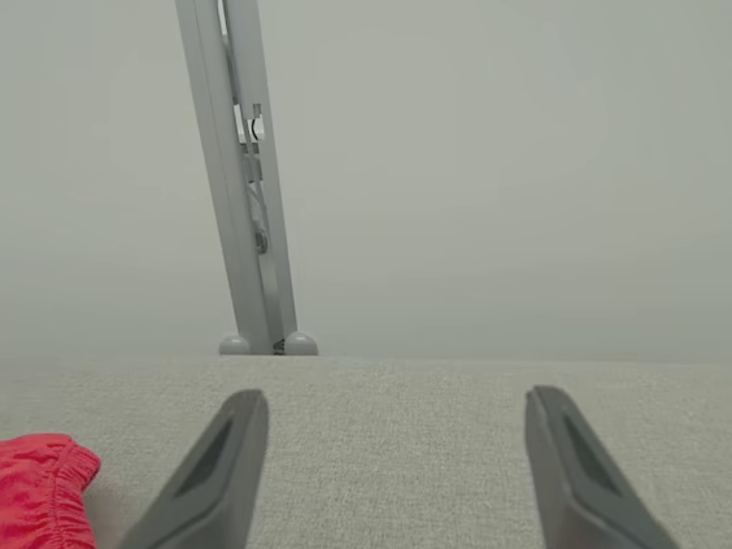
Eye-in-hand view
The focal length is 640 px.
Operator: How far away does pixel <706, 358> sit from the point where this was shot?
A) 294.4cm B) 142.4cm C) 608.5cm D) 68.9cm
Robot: D
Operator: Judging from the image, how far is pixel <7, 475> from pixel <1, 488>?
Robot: 0.5cm
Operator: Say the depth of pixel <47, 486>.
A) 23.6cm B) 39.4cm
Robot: A
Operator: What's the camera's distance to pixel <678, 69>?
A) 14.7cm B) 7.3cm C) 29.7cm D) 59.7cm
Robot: D
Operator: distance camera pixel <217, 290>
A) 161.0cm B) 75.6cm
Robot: B
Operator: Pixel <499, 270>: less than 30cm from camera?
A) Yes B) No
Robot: B
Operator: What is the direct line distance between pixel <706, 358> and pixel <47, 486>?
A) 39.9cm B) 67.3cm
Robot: B
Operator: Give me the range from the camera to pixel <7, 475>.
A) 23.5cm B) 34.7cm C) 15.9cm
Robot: A
